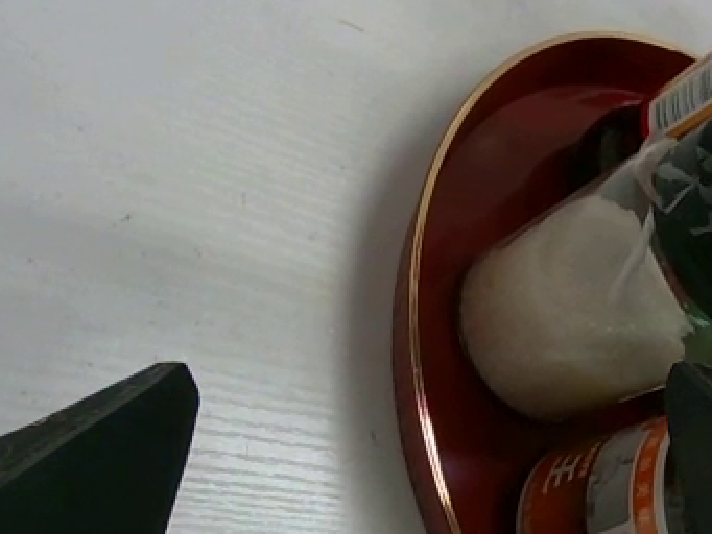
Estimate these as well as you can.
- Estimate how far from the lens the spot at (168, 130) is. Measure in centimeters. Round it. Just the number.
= 25
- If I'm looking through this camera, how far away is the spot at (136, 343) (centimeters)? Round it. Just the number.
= 22
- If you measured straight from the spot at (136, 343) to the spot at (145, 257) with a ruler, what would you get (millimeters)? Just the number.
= 24
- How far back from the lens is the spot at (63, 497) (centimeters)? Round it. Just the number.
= 11
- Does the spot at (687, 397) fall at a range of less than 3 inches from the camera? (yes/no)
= No.
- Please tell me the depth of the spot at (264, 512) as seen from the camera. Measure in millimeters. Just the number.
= 217
